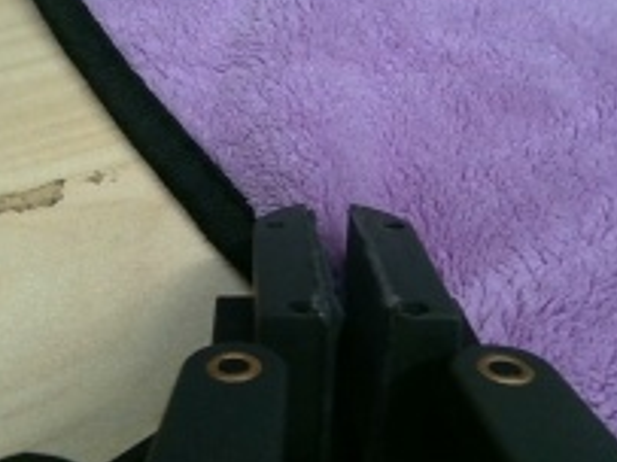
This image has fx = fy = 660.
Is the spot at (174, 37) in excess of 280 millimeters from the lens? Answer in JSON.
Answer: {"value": false}
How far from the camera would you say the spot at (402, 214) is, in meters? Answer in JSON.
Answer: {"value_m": 0.129}
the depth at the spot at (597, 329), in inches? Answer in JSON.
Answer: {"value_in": 4.9}
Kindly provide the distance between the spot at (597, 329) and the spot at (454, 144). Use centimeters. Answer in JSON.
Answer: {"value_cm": 4.6}
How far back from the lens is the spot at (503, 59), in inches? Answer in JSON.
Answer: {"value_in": 6.2}
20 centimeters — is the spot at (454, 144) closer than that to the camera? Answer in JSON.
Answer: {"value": true}
